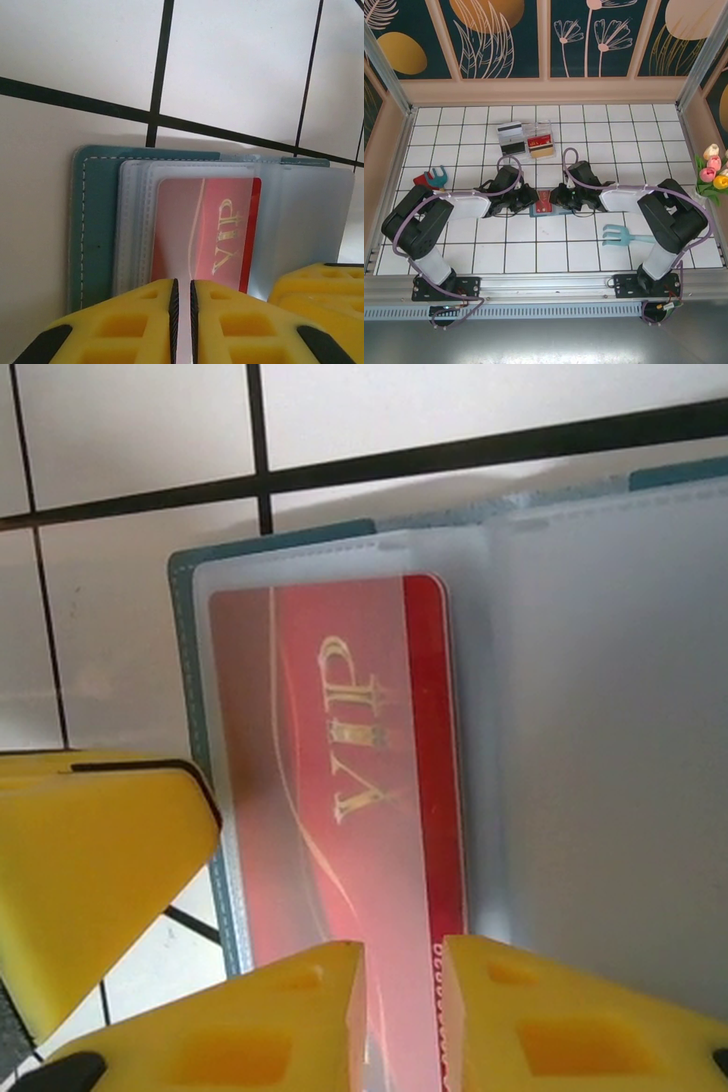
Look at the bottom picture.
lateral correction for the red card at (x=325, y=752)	left
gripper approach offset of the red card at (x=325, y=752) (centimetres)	3
